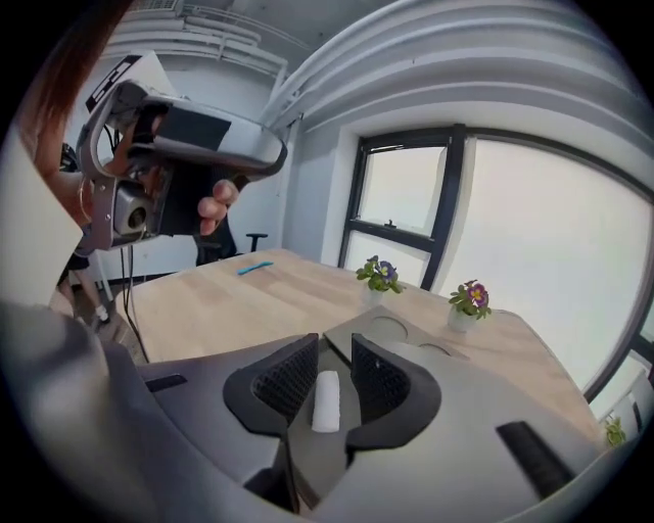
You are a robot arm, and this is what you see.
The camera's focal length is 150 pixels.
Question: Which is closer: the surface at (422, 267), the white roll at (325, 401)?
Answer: white roll at (325, 401)

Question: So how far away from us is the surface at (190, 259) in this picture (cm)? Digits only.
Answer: 126.5

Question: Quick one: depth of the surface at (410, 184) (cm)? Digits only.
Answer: 109.9

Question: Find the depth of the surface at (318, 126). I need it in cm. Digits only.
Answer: 139.0

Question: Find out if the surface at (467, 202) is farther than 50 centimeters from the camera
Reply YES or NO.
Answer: YES

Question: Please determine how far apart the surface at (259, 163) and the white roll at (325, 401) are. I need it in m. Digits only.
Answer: 0.251

